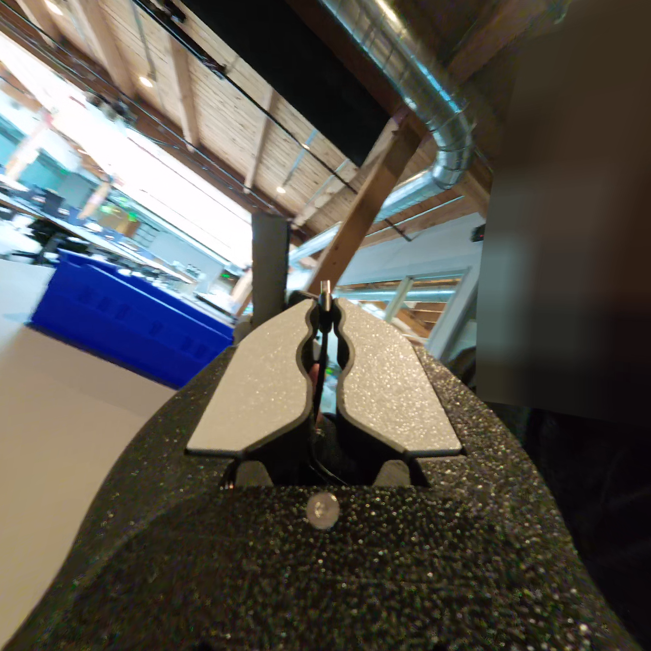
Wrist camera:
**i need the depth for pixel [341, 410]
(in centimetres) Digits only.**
7

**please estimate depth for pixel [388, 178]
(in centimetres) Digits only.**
205

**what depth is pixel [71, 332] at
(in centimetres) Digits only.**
37

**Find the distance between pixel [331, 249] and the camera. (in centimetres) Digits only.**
193

